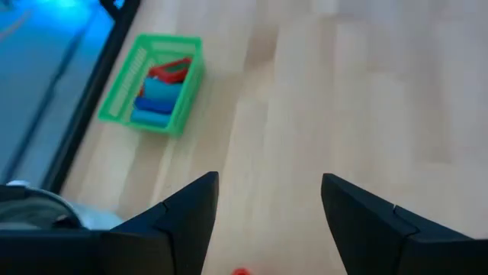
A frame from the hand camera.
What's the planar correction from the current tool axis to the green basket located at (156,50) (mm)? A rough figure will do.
left: 156 millimeters and up: 57 millimeters
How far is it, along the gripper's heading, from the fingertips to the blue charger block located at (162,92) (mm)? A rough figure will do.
262 millimeters
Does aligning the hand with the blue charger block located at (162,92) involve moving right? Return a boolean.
false
